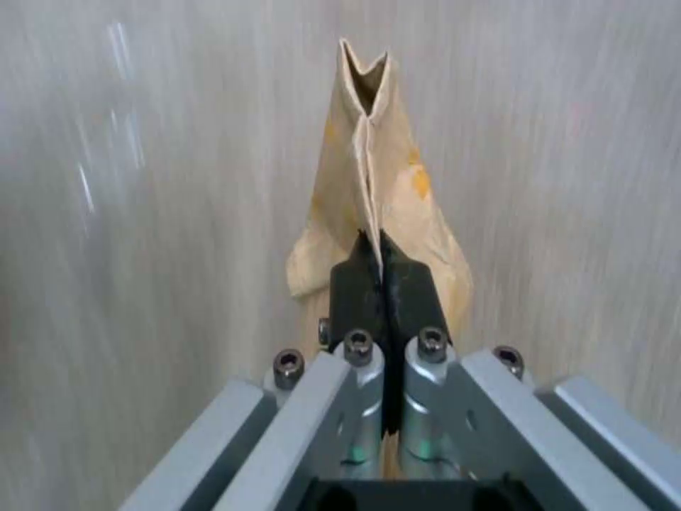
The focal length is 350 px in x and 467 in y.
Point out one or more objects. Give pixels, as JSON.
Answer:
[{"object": "crumpled tan paper bag", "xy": [375, 177]}]

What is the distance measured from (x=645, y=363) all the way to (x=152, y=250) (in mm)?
374

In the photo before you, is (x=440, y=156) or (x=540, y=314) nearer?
(x=540, y=314)

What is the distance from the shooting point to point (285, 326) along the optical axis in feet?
0.845

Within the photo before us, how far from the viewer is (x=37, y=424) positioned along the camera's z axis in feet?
0.788

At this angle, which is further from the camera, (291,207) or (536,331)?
(291,207)

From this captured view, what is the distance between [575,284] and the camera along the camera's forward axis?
258mm

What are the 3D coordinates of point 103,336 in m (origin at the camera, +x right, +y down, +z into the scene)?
(-0.182, 0.045, 0.261)

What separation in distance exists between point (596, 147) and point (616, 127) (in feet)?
0.077

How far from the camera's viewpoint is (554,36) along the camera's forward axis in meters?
0.327

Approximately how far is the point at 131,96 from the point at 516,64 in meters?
0.376

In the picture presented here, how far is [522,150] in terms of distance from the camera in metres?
0.300

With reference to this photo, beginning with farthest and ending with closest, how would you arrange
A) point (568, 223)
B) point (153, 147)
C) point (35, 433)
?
point (153, 147) > point (568, 223) > point (35, 433)

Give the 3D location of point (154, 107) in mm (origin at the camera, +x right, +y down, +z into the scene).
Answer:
(-186, -111, 339)

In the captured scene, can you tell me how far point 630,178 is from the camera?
0.284 m

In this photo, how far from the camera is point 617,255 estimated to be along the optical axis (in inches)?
10.44

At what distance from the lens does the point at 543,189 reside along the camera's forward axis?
0.944ft

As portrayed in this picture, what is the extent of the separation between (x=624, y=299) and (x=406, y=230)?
211 millimetres
